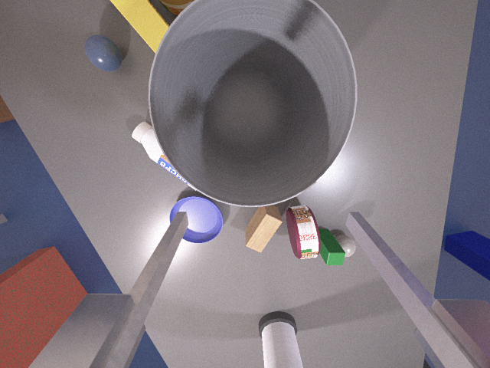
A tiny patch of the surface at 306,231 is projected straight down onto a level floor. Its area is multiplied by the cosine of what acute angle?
35 deg
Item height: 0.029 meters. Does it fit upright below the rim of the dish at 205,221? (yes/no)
No
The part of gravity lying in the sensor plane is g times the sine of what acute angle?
20 deg
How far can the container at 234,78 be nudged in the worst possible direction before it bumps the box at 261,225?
0.085 meters
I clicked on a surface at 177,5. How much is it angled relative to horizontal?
90 deg
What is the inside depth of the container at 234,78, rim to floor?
0.181 meters
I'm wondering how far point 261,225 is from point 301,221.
0.062 meters
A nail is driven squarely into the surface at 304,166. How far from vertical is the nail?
89 deg
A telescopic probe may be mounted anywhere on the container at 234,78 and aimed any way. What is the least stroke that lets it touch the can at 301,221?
0.098 meters
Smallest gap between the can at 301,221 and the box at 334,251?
0.016 meters
